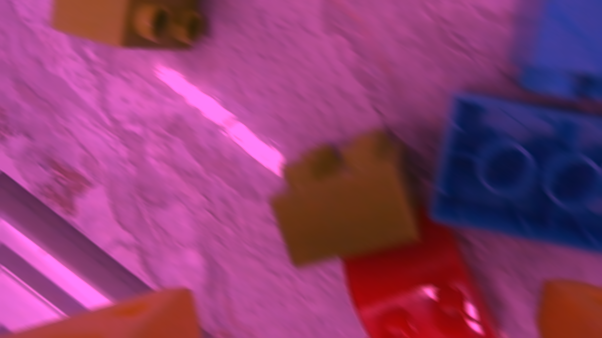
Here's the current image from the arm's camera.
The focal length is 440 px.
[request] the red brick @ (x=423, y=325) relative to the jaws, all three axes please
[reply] Right by 0.6 in, down by 0.9 in, forward by 0.6 in.
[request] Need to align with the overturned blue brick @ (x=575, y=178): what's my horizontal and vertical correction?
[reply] Right by 2.0 in, up by 0.7 in.
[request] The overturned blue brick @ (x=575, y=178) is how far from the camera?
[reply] Around 4.2 in.
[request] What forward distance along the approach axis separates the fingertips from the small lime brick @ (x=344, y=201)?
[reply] Around 0.6 in.
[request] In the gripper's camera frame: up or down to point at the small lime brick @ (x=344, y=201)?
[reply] Up.
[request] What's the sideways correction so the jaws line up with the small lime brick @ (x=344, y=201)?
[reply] Left by 0.2 in.
